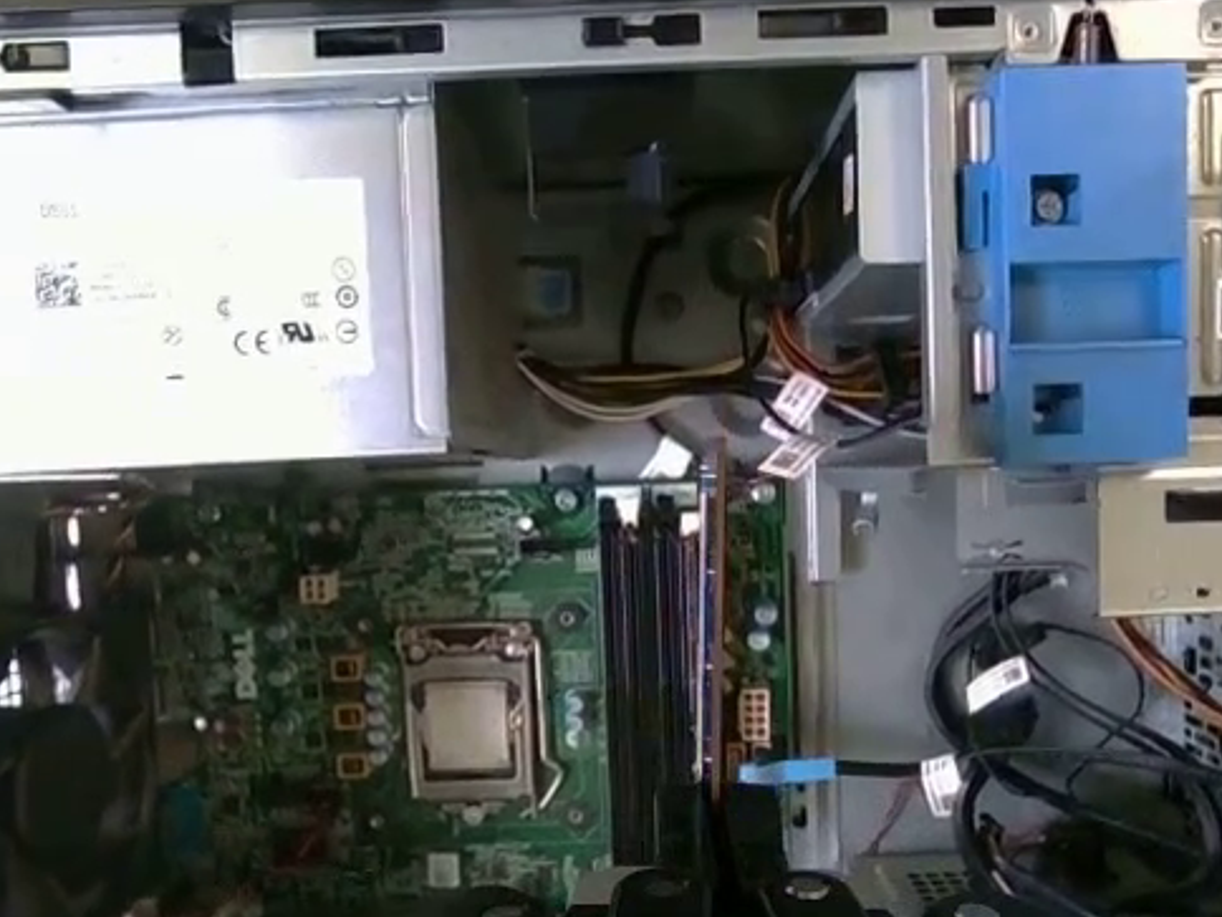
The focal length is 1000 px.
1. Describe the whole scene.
This is a view inside an opened desktop computer case. A metal power supply sits at the upper left, above a green Dell motherboard with an exposed processor and memory slots. A blue plastic bracket is at the upper right, and bundles of cables run through the middle and lower right.
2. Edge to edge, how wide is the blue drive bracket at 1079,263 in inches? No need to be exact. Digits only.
2
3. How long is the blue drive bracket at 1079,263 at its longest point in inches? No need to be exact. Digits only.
3
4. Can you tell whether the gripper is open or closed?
No, only dark parts show along the bottom edge, so its state can't be judged clearly.
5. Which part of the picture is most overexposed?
The metal box with the white label at the upper left is the most washed out.
